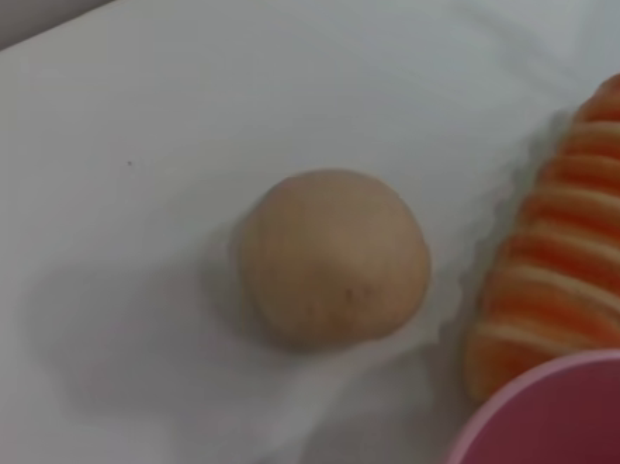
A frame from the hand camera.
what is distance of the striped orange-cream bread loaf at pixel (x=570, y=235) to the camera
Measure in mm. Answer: 274
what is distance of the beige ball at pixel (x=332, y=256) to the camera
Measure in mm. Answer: 267
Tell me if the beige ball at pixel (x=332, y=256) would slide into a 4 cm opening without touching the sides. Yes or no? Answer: No
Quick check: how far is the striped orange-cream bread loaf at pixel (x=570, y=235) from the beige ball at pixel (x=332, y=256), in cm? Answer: 7.7
